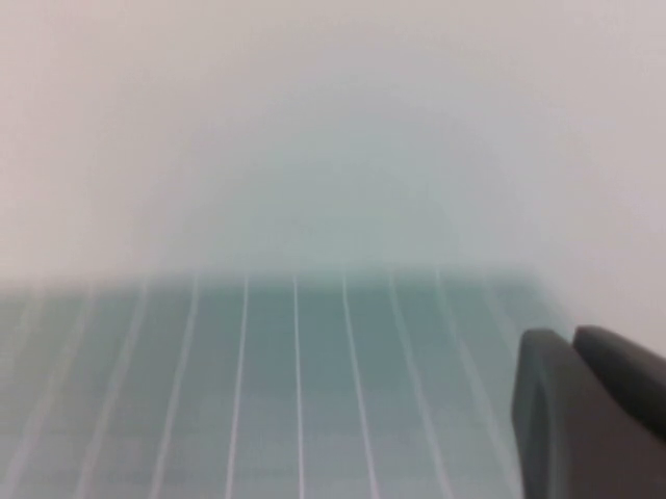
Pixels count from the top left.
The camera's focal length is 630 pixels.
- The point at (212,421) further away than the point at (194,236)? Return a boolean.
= False
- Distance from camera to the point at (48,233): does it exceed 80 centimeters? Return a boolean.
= False
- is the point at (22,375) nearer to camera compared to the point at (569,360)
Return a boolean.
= False
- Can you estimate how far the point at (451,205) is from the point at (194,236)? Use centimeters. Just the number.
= 25.0
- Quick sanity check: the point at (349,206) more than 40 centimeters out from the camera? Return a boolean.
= True
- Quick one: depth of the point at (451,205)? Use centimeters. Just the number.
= 61.1
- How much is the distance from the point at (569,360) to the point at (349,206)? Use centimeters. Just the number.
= 50.8
